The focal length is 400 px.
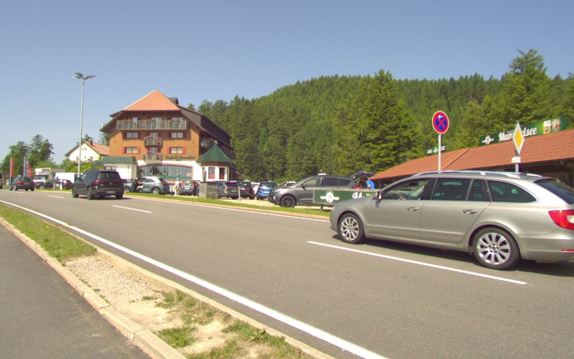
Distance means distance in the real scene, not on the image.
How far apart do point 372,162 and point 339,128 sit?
566 inches

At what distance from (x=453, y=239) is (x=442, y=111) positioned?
552 centimetres

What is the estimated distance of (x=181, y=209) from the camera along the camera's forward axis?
16.7 meters

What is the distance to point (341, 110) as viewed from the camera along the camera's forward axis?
3026 inches

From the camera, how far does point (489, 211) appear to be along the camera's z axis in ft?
21.2

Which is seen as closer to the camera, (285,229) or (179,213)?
(285,229)

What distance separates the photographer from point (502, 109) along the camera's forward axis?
64753 millimetres

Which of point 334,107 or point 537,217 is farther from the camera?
point 334,107

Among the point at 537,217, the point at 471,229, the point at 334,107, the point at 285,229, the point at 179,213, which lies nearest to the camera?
the point at 537,217

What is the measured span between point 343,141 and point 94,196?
2327 inches

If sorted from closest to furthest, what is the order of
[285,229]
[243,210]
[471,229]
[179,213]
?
[471,229] → [285,229] → [179,213] → [243,210]

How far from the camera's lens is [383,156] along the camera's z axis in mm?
65455

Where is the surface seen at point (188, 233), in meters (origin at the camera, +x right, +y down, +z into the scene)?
(-2.40, 1.25, 9.60)

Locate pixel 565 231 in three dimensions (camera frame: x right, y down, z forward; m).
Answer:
(3.69, 0.66, 5.75)

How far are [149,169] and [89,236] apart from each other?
7161cm

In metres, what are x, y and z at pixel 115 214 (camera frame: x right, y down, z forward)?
(-6.10, 1.21, 13.90)

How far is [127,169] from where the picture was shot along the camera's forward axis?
75.4 meters

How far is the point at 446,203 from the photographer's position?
698 cm

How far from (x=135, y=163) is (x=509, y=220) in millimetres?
77407

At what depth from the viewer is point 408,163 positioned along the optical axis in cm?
5956

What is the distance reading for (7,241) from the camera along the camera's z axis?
8230 millimetres

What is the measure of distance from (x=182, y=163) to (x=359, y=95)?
1382 inches

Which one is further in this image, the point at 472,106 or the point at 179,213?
the point at 472,106
